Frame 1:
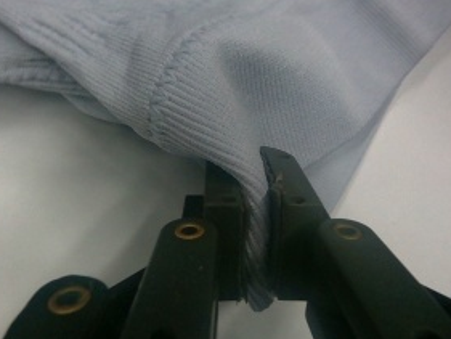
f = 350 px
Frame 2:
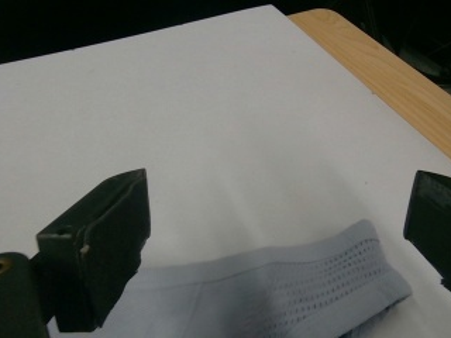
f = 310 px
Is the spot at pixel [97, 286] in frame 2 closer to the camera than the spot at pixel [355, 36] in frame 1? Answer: Yes
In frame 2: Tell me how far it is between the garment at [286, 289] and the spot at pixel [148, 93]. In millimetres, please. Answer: ~219 millimeters
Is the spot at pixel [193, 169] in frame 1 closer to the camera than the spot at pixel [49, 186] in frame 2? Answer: Yes
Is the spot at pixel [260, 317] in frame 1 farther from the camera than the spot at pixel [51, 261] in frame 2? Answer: Yes
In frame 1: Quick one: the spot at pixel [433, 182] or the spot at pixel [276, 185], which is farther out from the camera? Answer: The spot at pixel [433, 182]
